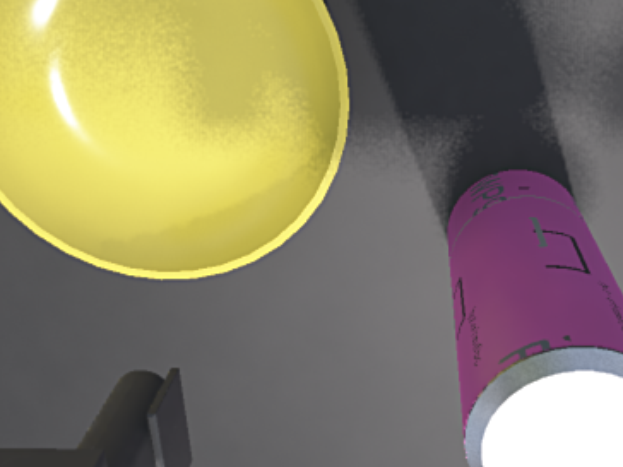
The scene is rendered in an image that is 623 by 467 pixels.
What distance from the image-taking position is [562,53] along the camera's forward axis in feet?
0.870

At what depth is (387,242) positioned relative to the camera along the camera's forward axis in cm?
30.5

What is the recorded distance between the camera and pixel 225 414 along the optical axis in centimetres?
35.1

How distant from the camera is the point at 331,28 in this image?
9.67 inches

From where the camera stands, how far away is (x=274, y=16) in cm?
26.5

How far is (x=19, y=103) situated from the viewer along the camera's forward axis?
0.949 feet

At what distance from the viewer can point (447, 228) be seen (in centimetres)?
29.9

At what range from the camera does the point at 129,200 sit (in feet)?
0.991
